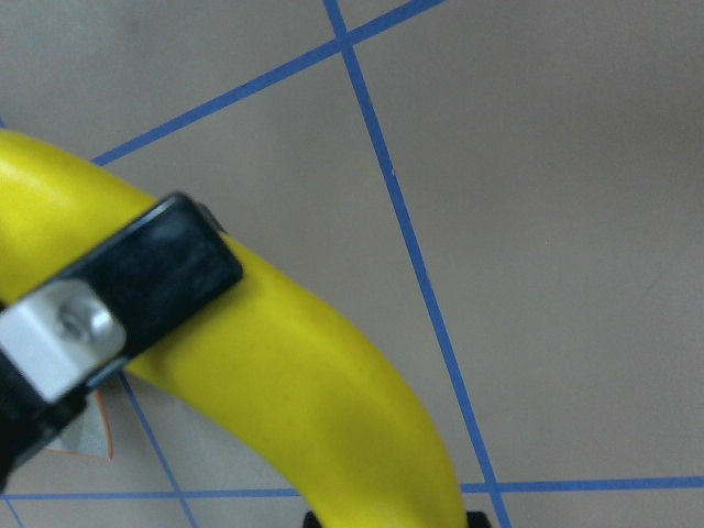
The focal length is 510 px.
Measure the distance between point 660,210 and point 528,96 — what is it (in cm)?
11.5

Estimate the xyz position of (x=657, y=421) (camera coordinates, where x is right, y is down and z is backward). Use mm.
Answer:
(230, 121, -382)

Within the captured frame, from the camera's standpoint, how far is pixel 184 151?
46.4 cm

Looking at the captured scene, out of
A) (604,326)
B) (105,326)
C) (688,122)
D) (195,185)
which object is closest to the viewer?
(105,326)

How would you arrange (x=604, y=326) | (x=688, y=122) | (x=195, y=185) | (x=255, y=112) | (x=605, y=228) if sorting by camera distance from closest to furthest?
(x=688, y=122) → (x=605, y=228) → (x=604, y=326) → (x=255, y=112) → (x=195, y=185)

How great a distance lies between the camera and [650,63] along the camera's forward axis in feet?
1.019

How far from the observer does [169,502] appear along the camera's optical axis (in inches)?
25.82

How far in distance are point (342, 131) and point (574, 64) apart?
170mm

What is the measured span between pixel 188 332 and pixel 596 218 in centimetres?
32.5

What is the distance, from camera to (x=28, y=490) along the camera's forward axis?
0.790 metres

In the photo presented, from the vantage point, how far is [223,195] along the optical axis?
46.3 cm

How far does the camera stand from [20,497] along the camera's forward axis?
0.810 m

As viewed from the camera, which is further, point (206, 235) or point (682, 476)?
point (682, 476)

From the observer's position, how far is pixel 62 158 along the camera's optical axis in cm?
10.7

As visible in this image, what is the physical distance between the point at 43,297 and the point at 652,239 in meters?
0.362

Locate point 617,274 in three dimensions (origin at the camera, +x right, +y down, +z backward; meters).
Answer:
(0.187, 0.009, -0.358)

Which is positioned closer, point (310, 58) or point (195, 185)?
point (310, 58)

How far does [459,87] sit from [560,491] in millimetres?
343

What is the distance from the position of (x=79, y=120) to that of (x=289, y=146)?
0.768 ft

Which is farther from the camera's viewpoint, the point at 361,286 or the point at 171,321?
the point at 361,286

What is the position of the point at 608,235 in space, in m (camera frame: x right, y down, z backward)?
(0.178, -0.018, -0.352)

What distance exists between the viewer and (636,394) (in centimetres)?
38.1

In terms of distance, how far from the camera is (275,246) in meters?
0.460
